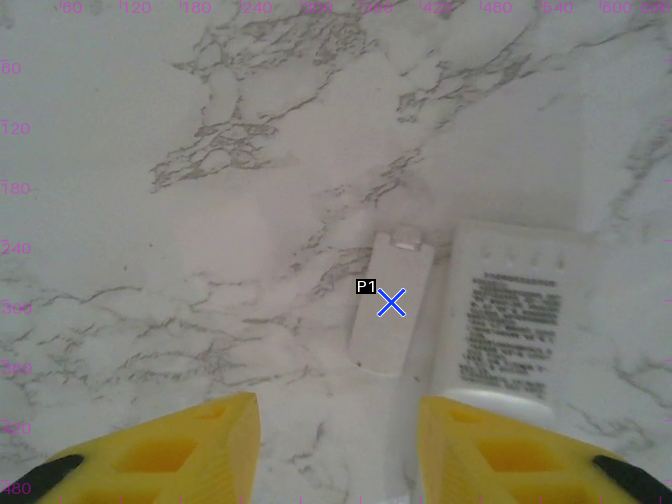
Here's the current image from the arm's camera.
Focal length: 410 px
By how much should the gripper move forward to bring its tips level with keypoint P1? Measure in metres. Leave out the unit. 0.08
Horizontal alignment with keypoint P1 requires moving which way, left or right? right
